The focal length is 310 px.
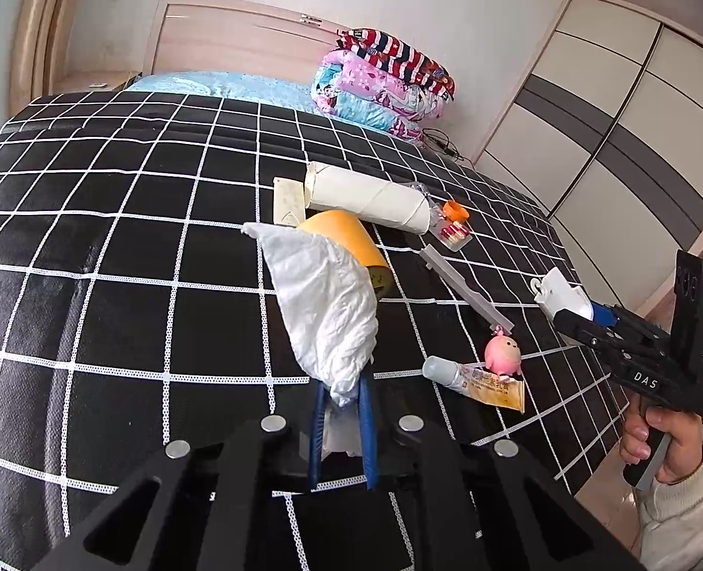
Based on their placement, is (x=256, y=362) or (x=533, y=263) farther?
(x=533, y=263)

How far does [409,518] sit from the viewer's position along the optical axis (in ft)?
0.364

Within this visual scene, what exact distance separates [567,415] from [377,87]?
1495mm

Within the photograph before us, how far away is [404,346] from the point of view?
181 mm

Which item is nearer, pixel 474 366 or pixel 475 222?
pixel 474 366

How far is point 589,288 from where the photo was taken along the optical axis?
4.511 ft

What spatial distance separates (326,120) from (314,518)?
415mm

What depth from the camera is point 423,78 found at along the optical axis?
4.166ft

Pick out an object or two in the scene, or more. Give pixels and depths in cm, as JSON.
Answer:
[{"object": "crumpled white tissue", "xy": [326, 306], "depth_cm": 9.7}, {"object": "checked bed", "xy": [79, 244], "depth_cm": 12.4}]

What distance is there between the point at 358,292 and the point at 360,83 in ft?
4.861

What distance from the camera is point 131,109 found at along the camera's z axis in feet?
0.753

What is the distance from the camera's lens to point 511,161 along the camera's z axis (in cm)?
186.6

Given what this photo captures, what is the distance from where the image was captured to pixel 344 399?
0.098m

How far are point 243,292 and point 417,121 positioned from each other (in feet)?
5.446

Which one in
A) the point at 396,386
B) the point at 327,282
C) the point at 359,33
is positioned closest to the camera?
the point at 327,282

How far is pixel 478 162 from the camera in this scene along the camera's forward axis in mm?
2141

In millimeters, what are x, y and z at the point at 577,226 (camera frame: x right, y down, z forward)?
(1344, -348, 1455)

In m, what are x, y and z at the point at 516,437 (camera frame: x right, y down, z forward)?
(0.111, 0.101, 0.167)
